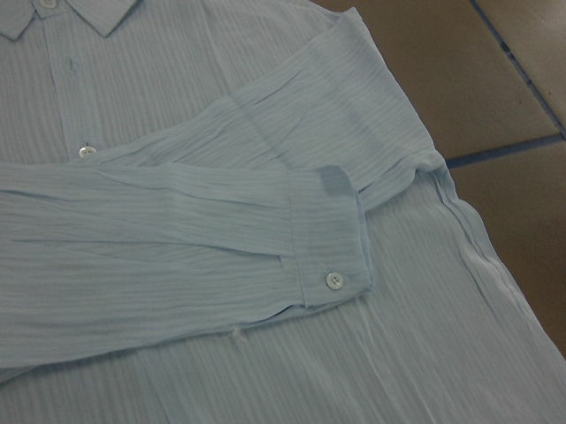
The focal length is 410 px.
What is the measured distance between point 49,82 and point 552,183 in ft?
1.50

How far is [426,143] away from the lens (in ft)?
1.18

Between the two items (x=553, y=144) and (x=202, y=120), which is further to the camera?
(x=553, y=144)

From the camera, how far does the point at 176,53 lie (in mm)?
349

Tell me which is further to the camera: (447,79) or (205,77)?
(447,79)

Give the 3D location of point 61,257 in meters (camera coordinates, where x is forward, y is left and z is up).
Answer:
(0.253, 0.137, -0.027)

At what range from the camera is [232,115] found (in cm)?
33.6

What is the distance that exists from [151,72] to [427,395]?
32.0 cm

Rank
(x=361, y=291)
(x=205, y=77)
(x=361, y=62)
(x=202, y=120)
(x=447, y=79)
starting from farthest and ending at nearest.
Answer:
(x=447, y=79) → (x=361, y=62) → (x=205, y=77) → (x=202, y=120) → (x=361, y=291)

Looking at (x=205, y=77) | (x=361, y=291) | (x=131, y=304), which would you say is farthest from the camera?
(x=205, y=77)

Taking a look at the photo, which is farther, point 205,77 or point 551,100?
point 551,100

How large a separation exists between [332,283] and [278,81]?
187 mm

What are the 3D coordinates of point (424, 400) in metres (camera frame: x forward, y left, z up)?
(0.280, -0.096, -0.127)

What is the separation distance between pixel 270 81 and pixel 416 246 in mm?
189

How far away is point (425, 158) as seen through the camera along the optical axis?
0.35 metres

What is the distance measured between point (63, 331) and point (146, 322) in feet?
0.15

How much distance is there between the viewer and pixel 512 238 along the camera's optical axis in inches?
14.33

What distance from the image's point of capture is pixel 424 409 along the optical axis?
27.7 centimetres

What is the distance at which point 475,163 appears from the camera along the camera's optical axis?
1.286 feet

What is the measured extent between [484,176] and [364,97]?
135 millimetres

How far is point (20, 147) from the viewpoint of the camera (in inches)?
10.92

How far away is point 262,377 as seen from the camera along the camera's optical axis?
25.6 cm

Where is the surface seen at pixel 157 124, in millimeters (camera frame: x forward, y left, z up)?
(314, 96, 68)
